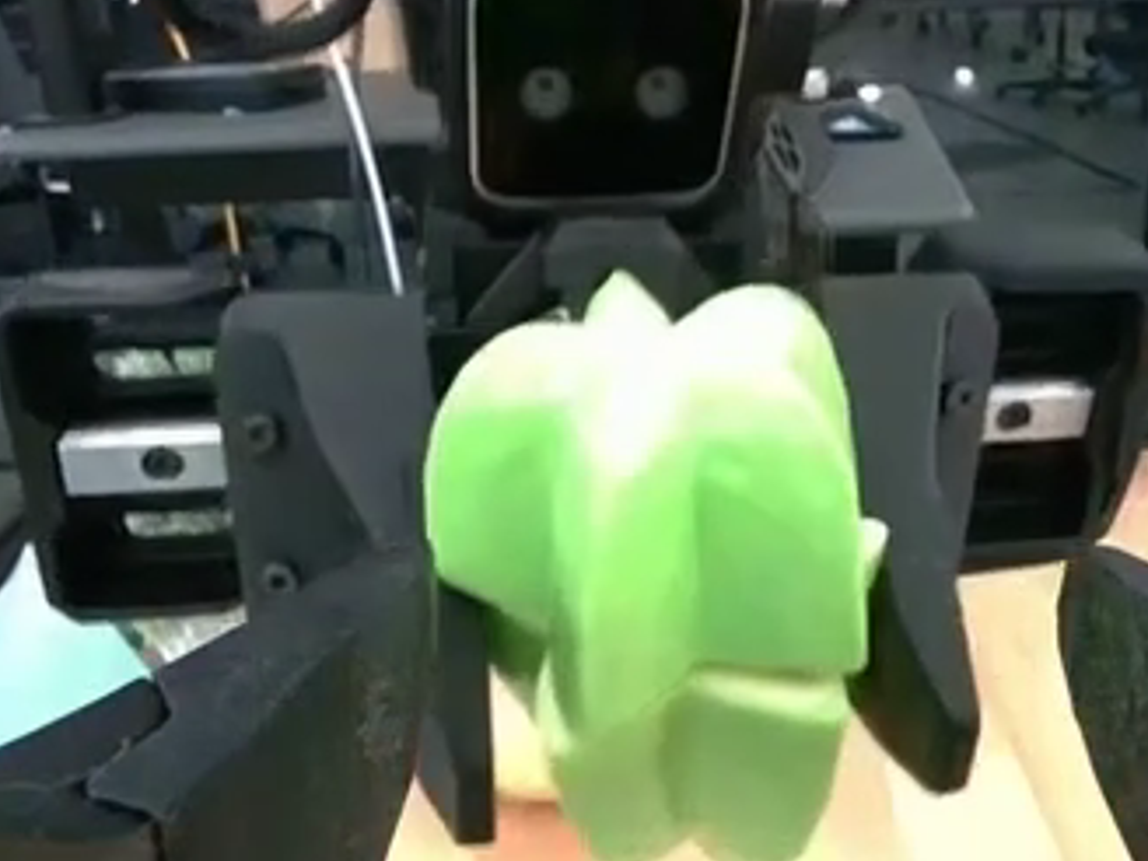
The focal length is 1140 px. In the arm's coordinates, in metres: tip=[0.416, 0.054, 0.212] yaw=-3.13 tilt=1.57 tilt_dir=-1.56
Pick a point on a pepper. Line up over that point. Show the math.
Pepper: pixel (649, 561)
Going straight down, the gripper lands at: (756, 593)
Gap right in the image ≈ -0.010 m
Gap up in the image ≈ -0.002 m
Image right, in the arm's axes = (cos(yaw), sin(yaw)) = (cos(-3.13), sin(-3.13)) = (-1.000, -0.012)
Image up, in the arm's axes = (-sin(yaw), cos(yaw)) = (0.012, -1.000)
Move = gap right × image right + gap up × image up = -0.010 × (-1.000, -0.012) + (-0.002) × (0.012, -1.000) = (0.010, 0.002) m
Goal = tip + move = (0.416, 0.054) + (0.010, 0.002) = (0.426, 0.056) m
Length of the move = √(0.010² + 0.002²) = 0.010 m
Lined up before moving (within 0.02 m)? 0.010 < 0.02, so yes
